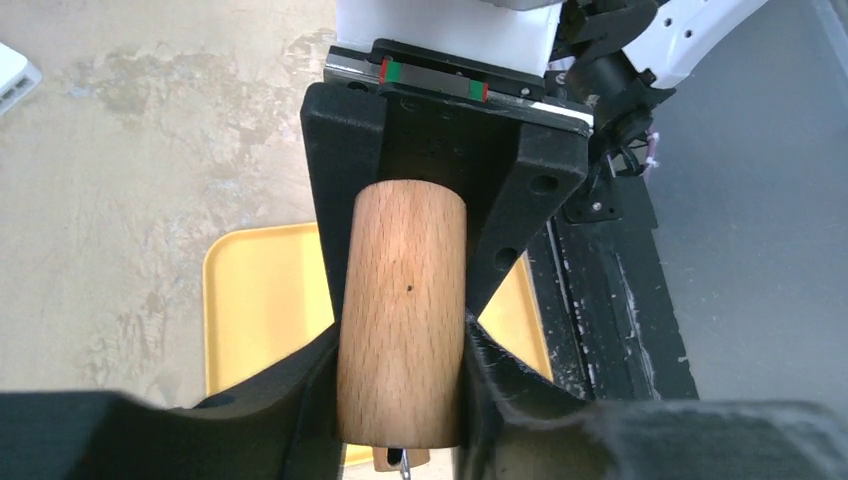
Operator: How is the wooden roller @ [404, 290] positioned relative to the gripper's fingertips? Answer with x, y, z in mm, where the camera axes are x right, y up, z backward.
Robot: (2, 14, 52)
